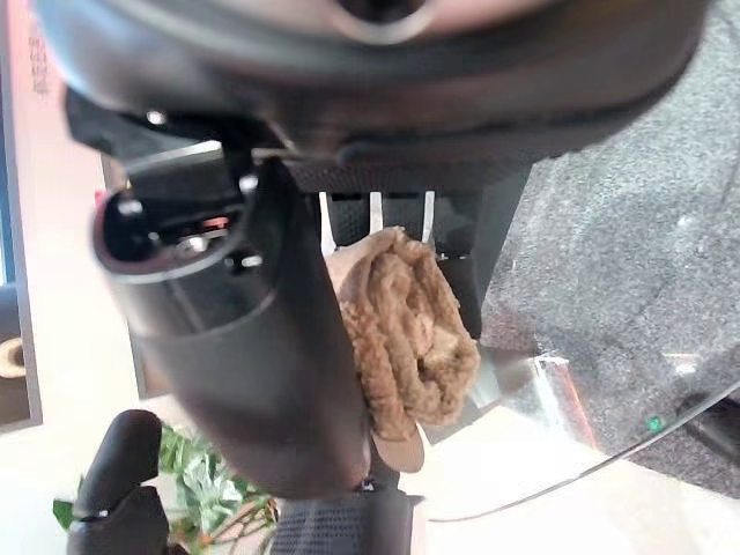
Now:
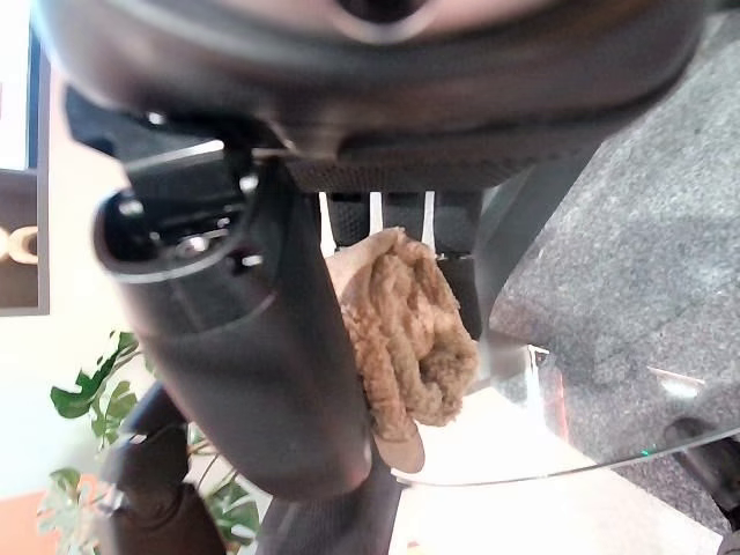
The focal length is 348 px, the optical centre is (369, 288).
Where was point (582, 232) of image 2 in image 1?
[546, 238]
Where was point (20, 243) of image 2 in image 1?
[6, 357]
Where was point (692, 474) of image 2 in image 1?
[715, 450]
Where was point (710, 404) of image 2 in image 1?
[712, 375]
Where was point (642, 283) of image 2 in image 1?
[614, 273]
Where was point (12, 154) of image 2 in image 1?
out of view
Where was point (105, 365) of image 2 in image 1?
hidden
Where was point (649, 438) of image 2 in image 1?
[664, 423]
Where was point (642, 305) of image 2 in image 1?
[620, 294]
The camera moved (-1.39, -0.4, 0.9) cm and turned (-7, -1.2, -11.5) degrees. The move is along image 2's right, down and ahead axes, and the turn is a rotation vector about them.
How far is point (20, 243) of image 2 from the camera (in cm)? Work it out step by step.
Same point in image 1: (6, 357)
Lens distortion: small
With the camera's turn undone = (6, 357) rotated by (7, 1.2, 11.5) degrees = (20, 242)
Shift in y = 242 - 243 = -1 px, too small to triangulate
Estimated depth ≈ 117.7 cm
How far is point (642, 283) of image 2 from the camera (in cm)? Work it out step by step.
Same point in image 1: (614, 273)
Lens distortion: small
With the camera's turn undone = (614, 273) rotated by (7, 1.2, 11.5) degrees = (628, 281)
Shift in x = 628 - 642 = -14 px
Pixels from centre = 628 - 369 = 259 px
Depth = (focal length · move right - pixels from centre · move ahead) / shift = (348 · (-1.39) - 259 · 0.9) / (-14) = (-483.72 - 233.1) / (-14) = -716.82 / (-14) = 51.2 cm
